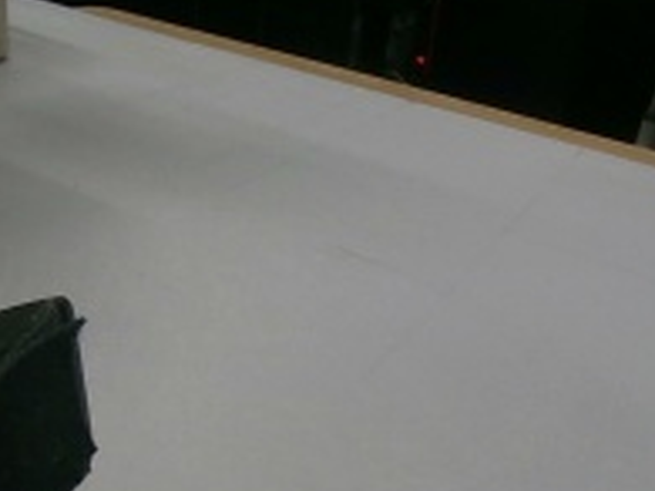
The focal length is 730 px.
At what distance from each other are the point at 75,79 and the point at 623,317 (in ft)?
1.277

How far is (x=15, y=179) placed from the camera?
36.7 centimetres

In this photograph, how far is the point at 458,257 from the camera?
342 mm

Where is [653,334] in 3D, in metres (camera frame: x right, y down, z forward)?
(0.138, 0.037, 0.297)

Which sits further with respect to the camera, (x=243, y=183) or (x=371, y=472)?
(x=243, y=183)

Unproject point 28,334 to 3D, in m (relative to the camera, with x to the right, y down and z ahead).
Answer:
(-0.031, 0.009, 0.077)

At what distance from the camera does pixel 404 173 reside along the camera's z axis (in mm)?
426

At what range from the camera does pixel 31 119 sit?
44.0 centimetres

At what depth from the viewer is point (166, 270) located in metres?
0.305

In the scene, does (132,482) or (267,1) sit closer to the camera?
(132,482)

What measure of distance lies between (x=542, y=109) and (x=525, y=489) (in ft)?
5.864

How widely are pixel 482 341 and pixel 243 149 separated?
0.208 m

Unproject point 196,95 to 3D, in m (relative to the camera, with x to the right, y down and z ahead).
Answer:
(-0.087, -0.100, 0.510)

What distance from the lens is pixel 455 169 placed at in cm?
44.1

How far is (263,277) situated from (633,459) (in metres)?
0.160

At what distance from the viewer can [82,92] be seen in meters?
0.489

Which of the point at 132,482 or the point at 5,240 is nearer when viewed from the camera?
the point at 132,482

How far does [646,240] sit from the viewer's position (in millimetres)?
380

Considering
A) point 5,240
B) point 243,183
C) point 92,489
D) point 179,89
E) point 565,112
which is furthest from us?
point 565,112

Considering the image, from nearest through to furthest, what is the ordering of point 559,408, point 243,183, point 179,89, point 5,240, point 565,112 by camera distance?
1. point 559,408
2. point 5,240
3. point 243,183
4. point 179,89
5. point 565,112

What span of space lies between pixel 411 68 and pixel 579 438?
180.0 cm

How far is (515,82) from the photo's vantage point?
1.873m

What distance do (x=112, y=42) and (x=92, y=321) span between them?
389 millimetres
